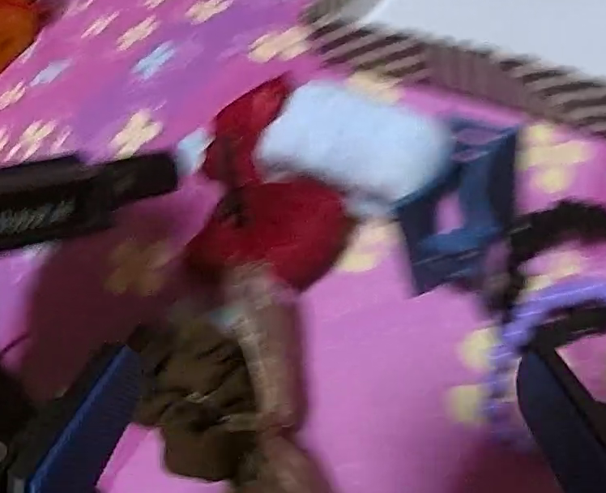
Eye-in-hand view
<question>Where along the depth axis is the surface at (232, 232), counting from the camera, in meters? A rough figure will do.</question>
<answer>0.22 m.</answer>
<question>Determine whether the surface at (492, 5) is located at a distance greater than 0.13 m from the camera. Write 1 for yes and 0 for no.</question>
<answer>1</answer>
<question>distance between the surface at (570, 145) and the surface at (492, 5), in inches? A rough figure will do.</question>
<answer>5 in.</answer>
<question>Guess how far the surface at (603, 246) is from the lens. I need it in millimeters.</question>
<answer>178 mm.</answer>
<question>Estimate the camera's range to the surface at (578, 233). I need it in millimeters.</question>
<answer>185 mm.</answer>
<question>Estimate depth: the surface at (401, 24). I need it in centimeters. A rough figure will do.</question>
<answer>29 cm.</answer>
